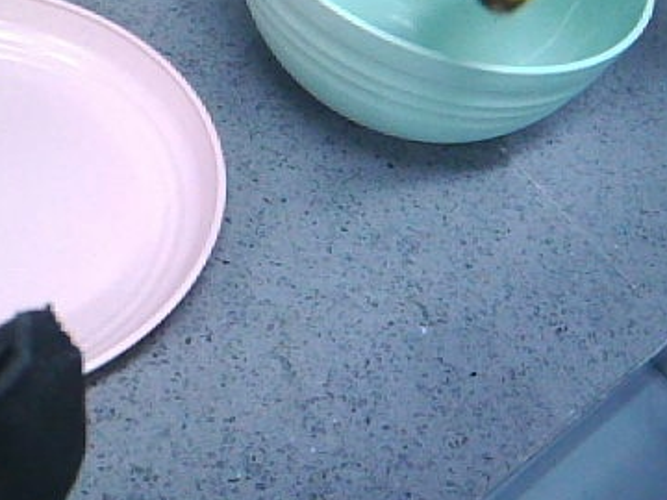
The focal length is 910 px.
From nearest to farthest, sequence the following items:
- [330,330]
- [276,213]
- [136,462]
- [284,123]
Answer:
[136,462] < [330,330] < [276,213] < [284,123]

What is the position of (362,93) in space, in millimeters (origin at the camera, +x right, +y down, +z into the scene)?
(12, -64, 367)

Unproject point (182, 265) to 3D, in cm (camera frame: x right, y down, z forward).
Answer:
(-5.7, 0.6, 35.2)

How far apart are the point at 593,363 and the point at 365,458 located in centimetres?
11.4

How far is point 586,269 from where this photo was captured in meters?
0.418

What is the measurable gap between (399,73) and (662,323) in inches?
6.86

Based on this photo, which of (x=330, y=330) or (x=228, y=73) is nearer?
(x=330, y=330)

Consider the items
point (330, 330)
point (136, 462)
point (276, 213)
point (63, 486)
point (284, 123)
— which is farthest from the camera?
point (284, 123)

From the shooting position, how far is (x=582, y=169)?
456 millimetres

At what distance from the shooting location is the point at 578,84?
37.0 cm

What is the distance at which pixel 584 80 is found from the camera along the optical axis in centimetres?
37.3

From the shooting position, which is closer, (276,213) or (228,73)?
(276,213)

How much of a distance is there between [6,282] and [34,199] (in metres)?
0.039

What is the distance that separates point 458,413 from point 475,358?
2.7cm

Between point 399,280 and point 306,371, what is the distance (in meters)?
0.061

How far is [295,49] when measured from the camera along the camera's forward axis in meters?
0.371

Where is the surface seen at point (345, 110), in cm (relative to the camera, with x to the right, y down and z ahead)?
(0.5, -6.0, 38.9)

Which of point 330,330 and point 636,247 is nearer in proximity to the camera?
point 330,330

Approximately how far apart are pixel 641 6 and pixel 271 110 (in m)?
0.175

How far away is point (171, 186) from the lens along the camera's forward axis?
1.250 feet

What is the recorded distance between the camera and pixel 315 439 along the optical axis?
13.40 inches

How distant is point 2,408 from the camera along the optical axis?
8.7 cm

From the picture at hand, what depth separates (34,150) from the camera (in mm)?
382
